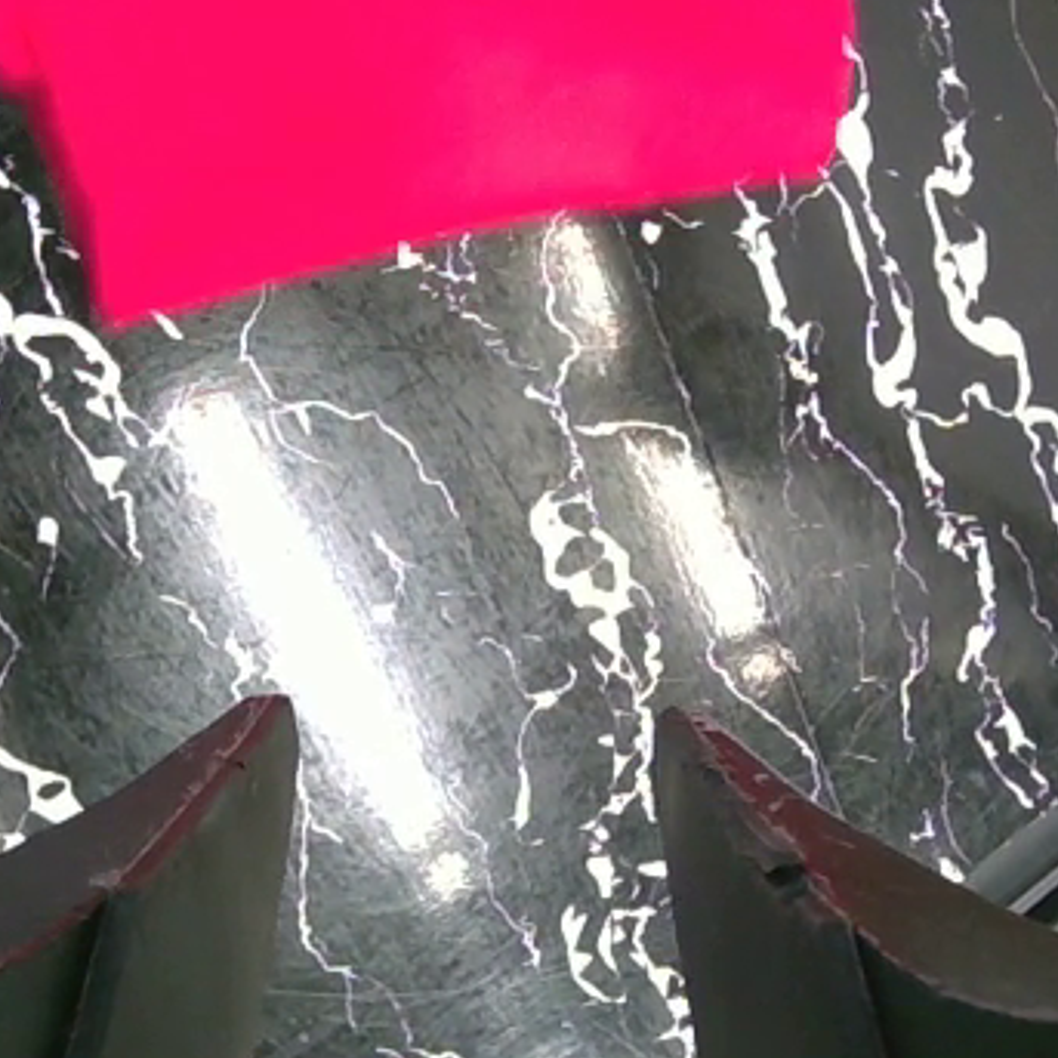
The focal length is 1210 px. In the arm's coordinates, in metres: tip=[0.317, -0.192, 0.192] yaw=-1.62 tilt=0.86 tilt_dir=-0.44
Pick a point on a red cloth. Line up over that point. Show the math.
Red cloth: pixel (294, 50)
Where the gripper would land: (199, 589)
Offset right in the image ≈ 0.020 m
Offset up in the image ≈ 0.132 m
Image right, in the arm's axes = (cos(yaw), sin(yaw)) = (cos(-1.62), sin(-1.62)) = (-0.049, -0.999)
Image up, in the arm's axes = (-sin(yaw), cos(yaw)) = (0.999, -0.049)
Move = offset right × image right + offset up × image up = 0.020 × (-0.049, -0.999) + 0.132 × (0.999, -0.049) = (0.131, -0.026) m
Goal = tip + move = (0.317, -0.192) + (0.131, -0.026) = (0.448, -0.218) m
Distance to move = √(0.131² + (-0.026)²) = 0.134 m
Lined up already (within 0.02 m)? 0.134 ≥ 0.02, so no
